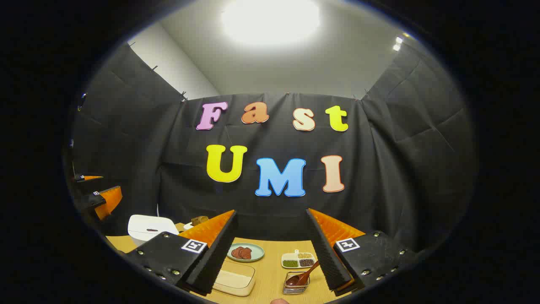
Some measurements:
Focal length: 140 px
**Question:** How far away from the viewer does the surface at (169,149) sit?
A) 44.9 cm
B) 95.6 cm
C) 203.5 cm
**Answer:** B

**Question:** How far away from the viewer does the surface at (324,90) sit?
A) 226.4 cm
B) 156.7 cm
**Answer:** A

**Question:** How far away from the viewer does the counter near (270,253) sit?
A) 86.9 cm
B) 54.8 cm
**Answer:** B

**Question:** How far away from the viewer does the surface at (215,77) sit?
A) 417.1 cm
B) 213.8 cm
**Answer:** B

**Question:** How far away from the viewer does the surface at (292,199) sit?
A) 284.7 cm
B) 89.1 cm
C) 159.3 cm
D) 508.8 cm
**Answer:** B

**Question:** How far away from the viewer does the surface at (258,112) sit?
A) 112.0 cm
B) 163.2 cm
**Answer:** A

